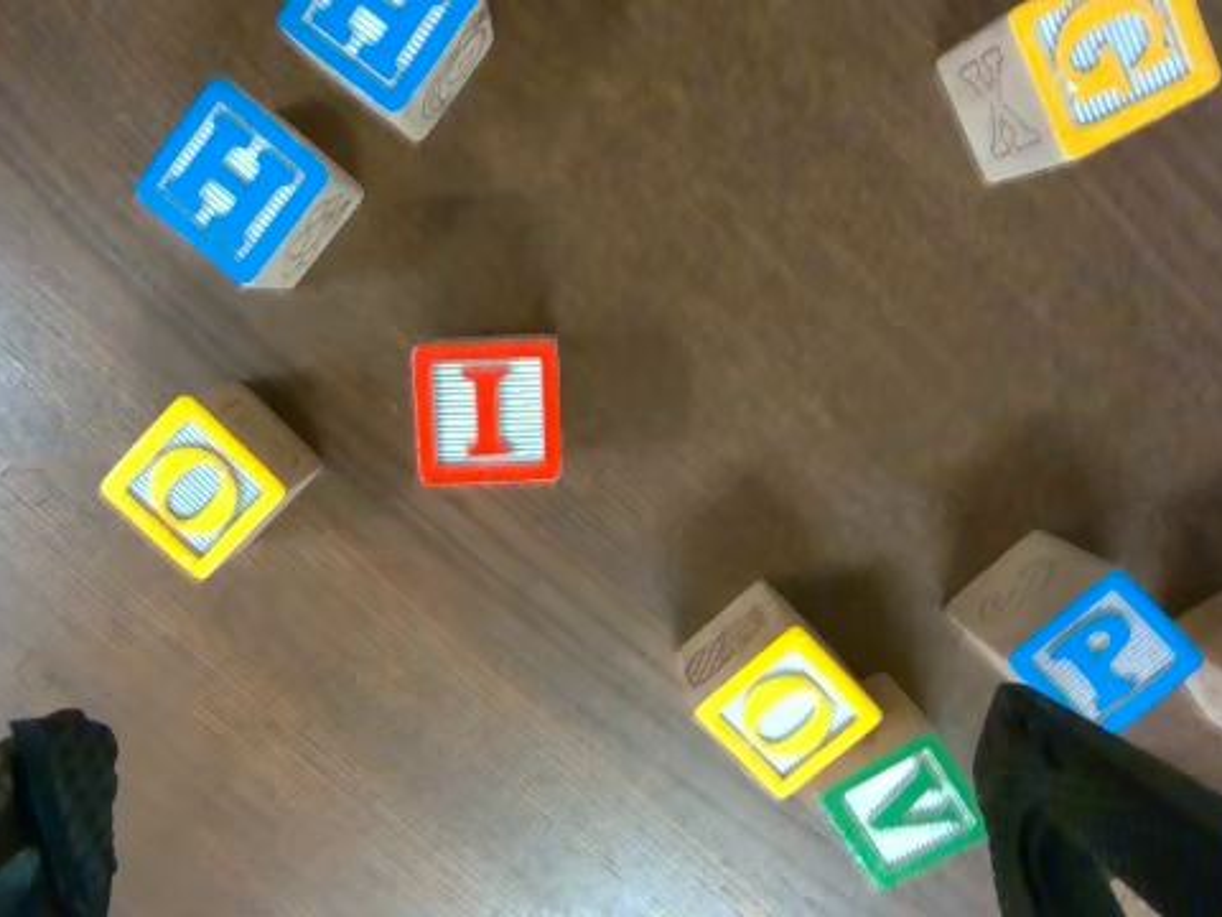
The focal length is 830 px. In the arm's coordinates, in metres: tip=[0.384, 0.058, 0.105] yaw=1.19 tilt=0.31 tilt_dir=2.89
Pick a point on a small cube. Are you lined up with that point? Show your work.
Small cube: at (487, 419)
Where the gripper would land: (535, 527)
Offset right in the image ≈ -0.009 m
Offset up in the image ≈ 0.030 m
Image right, in the arm's axes = (cos(yaw), sin(yaw)) = (cos(1.19), sin(1.19)) = (0.372, 0.928)
Image up, in the arm's axes = (-sin(yaw), cos(yaw)) = (-0.928, 0.372)
Move = offset right × image right + offset up × image up = -0.009 × (0.372, 0.928) + 0.030 × (-0.928, 0.372) = (-0.031, 0.003) m
New position = tip + move = (0.384, 0.058) + (-0.031, 0.003) = (0.353, 0.061) m
Distance to move = √((-0.031)² + 0.003²) = 0.031 m
Lined up (within 0.02 m)? 0.031 ≥ 0.02, so no
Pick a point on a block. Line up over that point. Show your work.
Block: at (245, 189)
Where the gripper would land: (535, 527)
Offset right in the image ≈ -0.058 m
Offset up in the image ≈ 0.076 m
Image right, in the arm's axes = (cos(yaw), sin(yaw)) = (cos(1.19), sin(1.19)) = (0.372, 0.928)
Image up, in the arm's axes = (-sin(yaw), cos(yaw)) = (-0.928, 0.372)
Move = offset right × image right + offset up × image up = -0.058 × (0.372, 0.928) + 0.076 × (-0.928, 0.372) = (-0.092, -0.026) m
New position = tip + move = (0.384, 0.058) + (-0.092, -0.026) = (0.292, 0.032) m
Distance to move = √((-0.092)² + (-0.026)²) = 0.096 m
Lined up before the move (within 0.02 m)? 0.096 ≥ 0.02, so no
